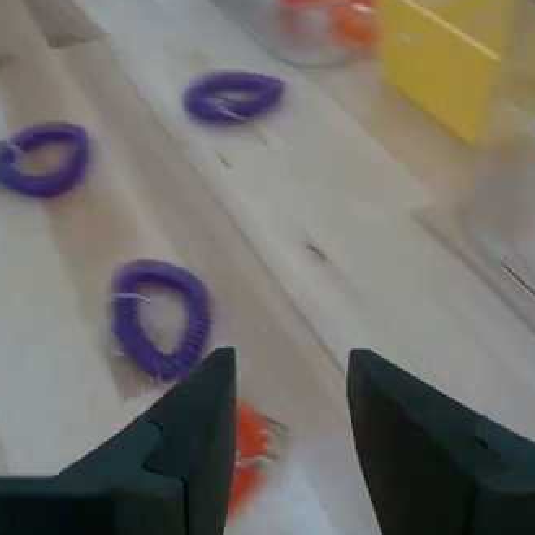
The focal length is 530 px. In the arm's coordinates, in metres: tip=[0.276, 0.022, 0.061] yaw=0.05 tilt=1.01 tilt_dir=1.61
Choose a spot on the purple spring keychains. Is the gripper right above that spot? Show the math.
Purple spring keychains: at (160, 319)
Spot straight below the gripper: (273, 481)
Gap right in the picture: about -0.043 m
Gap up in the picture: about 0.063 m
Picture right, in the arm's axes = (cos(yaw), sin(yaw)) = (cos(0.05), sin(0.05)) = (0.999, 0.050)
Picture up, in the arm's axes = (-sin(yaw), cos(yaw)) = (-0.050, 0.999)
Move = gap right * picture right + gap up * picture up = -0.043 * (0.999, 0.050) + 0.063 * (-0.050, 0.999) = (-0.046, 0.061) m
Goal = tip + move = (0.276, 0.022) + (-0.046, 0.061) = (0.230, 0.083) m
Length of the move = sqrt((-0.046)^2 + 0.061^2) = 0.076 m
Lined up (within 0.02 m)? 0.076 >= 0.02, so no
